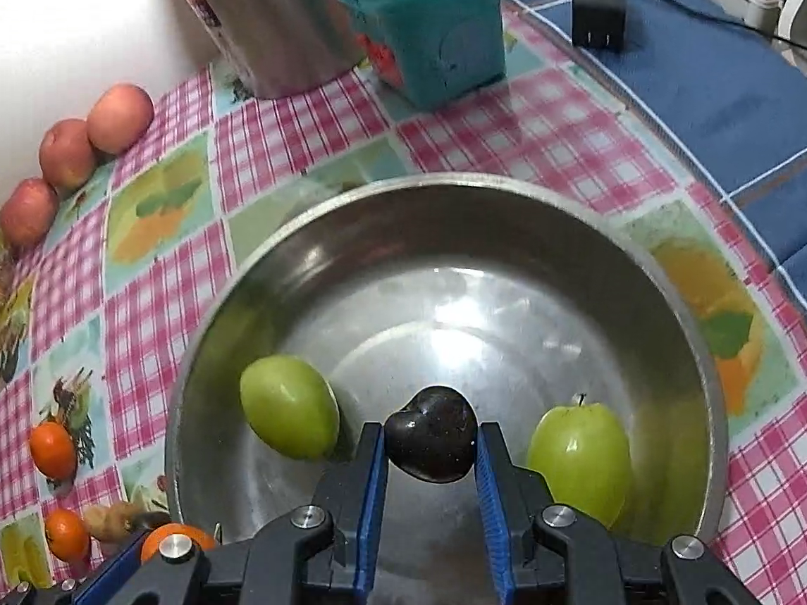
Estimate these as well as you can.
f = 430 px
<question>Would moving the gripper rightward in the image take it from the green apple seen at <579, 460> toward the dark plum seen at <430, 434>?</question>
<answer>No.</answer>
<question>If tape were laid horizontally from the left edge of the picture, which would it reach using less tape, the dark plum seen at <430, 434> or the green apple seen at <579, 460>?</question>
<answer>The dark plum.</answer>
